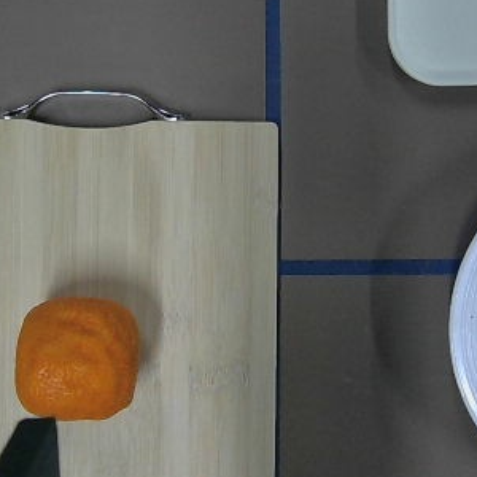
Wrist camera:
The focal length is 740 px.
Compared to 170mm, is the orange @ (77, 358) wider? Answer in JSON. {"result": false}
